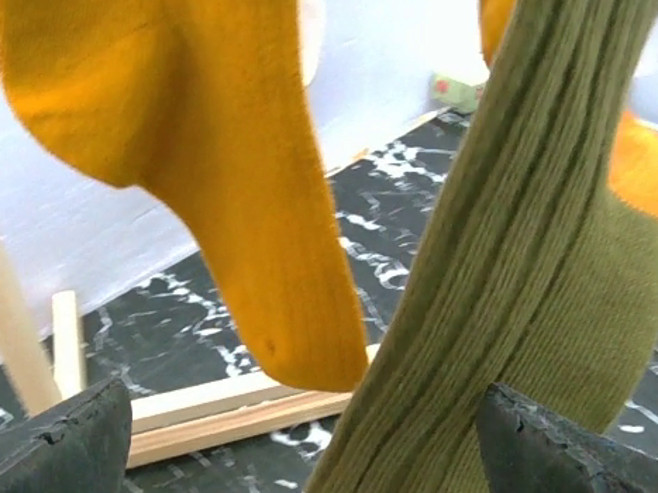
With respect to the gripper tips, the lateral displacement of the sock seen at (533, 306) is 0.048 m to the right.
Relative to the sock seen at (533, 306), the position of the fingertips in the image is lower.
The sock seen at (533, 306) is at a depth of 0.127 m.
